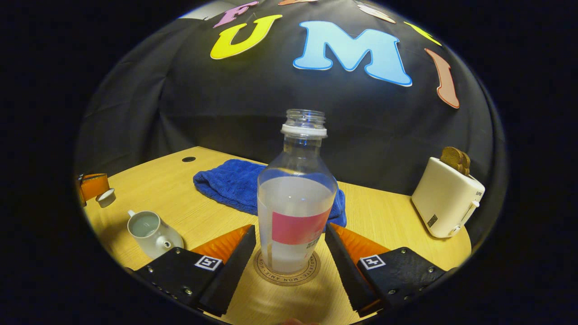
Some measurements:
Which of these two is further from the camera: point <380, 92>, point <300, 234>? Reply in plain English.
Probably point <380, 92>.
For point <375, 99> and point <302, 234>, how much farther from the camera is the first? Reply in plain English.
That's about 20.6cm.
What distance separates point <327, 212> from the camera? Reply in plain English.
Looks like 9.4cm.
